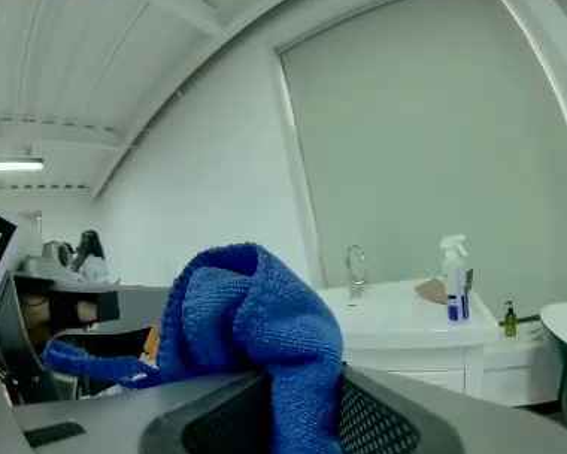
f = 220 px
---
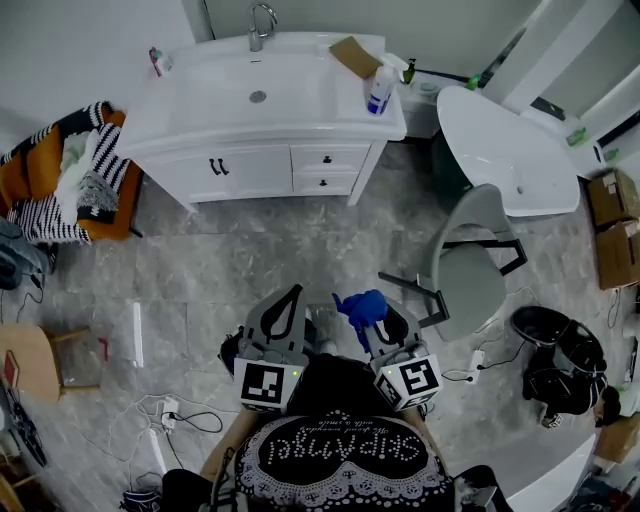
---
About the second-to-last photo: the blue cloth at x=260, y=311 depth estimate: 6.8 cm
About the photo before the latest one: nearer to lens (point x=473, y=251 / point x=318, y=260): Point x=473, y=251
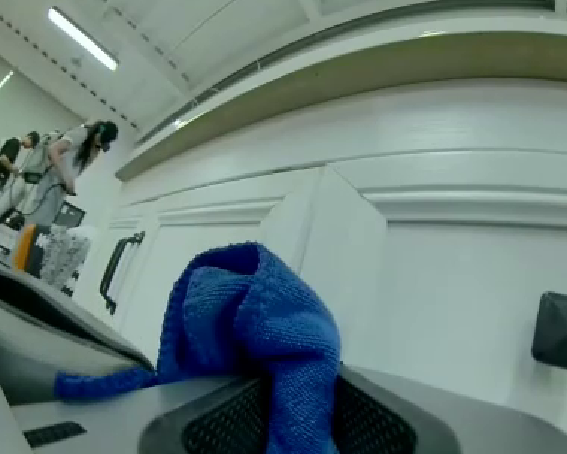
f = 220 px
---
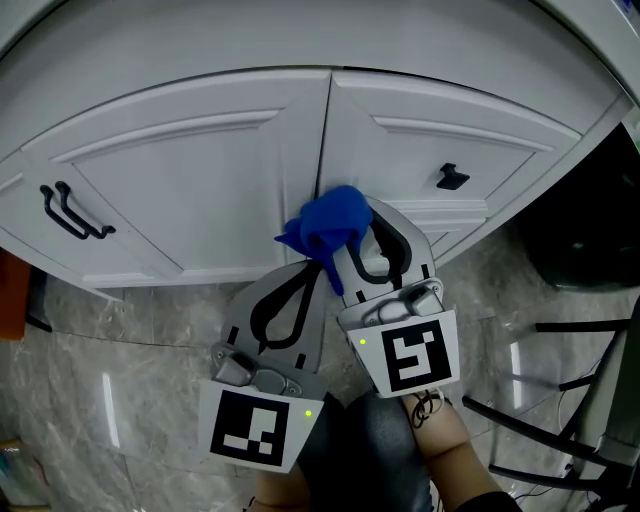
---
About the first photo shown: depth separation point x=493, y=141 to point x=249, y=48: 71.8 cm
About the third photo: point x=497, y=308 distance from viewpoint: 7.7 cm
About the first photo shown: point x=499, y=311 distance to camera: 79.5 cm
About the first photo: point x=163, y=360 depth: 7.3 cm
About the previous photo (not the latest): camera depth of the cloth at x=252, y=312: 6.3 cm
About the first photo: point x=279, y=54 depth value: 154.4 cm
